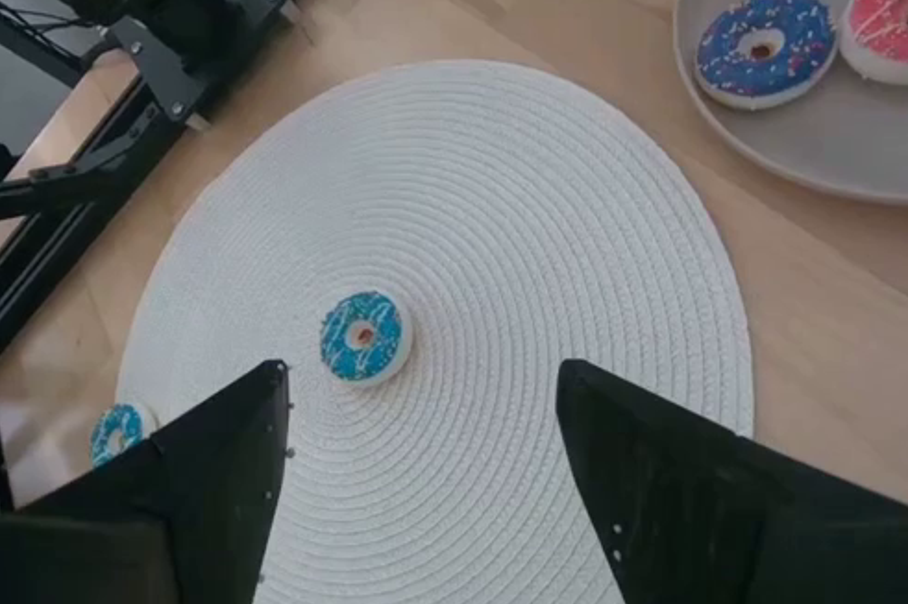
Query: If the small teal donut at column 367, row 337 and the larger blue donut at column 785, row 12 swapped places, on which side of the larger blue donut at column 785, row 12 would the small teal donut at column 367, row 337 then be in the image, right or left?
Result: right
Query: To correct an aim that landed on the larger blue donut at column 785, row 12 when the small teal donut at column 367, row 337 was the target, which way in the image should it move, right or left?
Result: left
